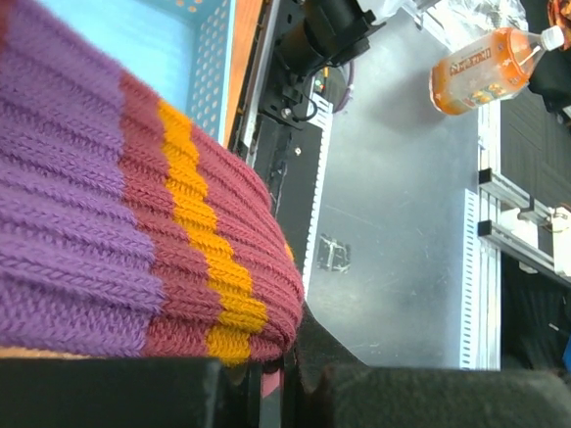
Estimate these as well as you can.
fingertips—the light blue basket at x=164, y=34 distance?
Roughly 16.6 in
